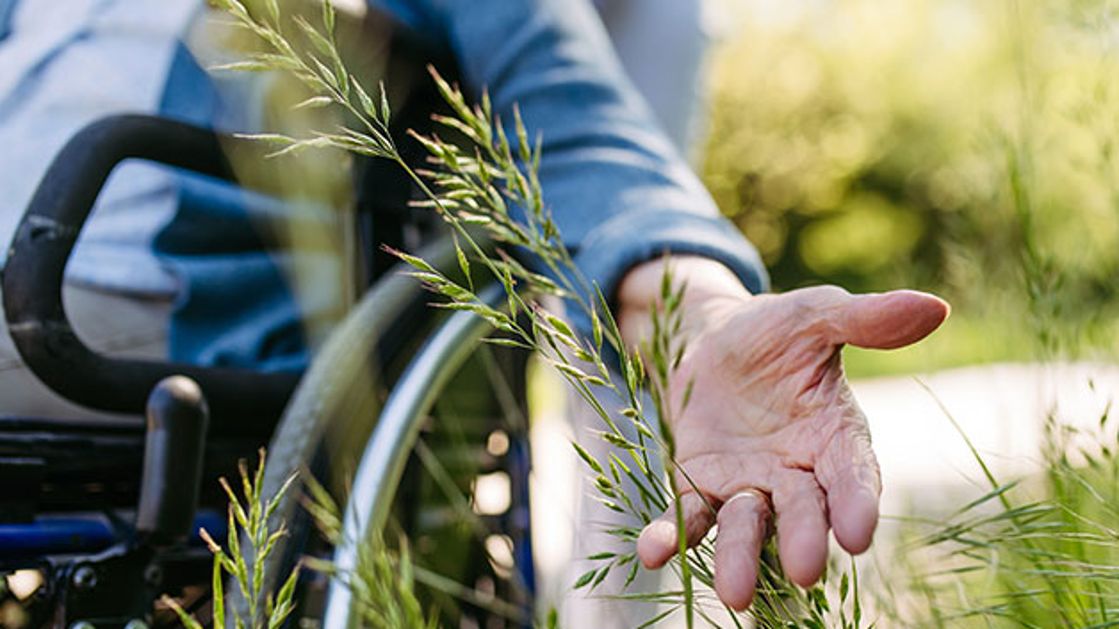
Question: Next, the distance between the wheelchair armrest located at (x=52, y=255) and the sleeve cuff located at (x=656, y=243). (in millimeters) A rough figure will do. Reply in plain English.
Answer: That's roughly 355 millimetres.

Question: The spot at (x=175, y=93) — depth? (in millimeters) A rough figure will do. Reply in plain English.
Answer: Maybe 1164 millimetres.

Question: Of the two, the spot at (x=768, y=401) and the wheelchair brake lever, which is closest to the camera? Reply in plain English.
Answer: The spot at (x=768, y=401), I think.

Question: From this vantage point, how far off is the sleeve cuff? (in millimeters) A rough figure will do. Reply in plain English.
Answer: Roughly 915 millimetres.

